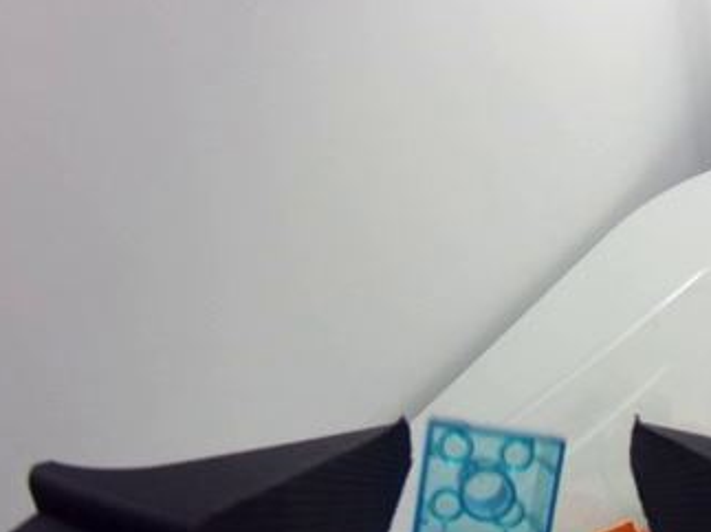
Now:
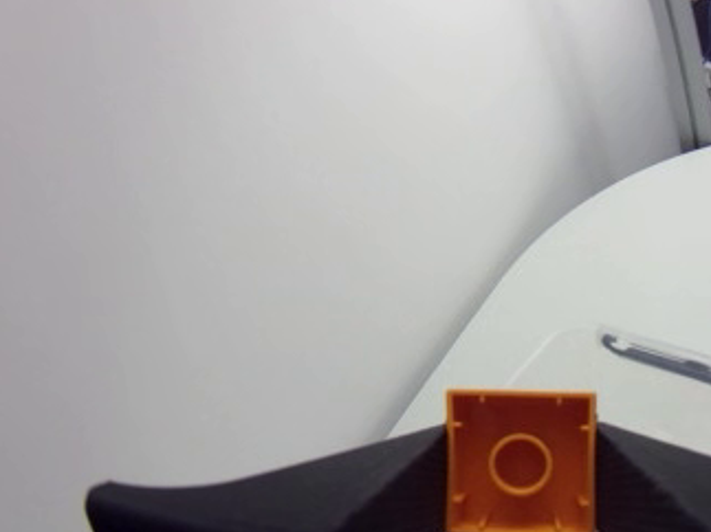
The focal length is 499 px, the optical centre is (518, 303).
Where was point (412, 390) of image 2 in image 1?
[504, 325]
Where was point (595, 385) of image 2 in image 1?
out of view
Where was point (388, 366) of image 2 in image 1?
[486, 294]
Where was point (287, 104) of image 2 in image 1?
[436, 7]
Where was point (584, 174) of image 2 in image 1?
[696, 154]
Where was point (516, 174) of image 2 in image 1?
[638, 133]
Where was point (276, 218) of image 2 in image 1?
[406, 116]
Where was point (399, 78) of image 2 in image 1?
[546, 10]
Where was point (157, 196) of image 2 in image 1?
[289, 65]
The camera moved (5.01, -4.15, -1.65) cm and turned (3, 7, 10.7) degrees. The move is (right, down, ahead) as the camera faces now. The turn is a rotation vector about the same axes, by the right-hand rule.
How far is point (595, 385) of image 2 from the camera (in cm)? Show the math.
In image 1: out of view, so can't triangulate
Depth by eye ≈ 33.4 cm
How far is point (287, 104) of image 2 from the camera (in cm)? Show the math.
In image 1: (436, 7)
Lens distortion: too large to triangulate
Depth by eye ≈ 42.6 cm
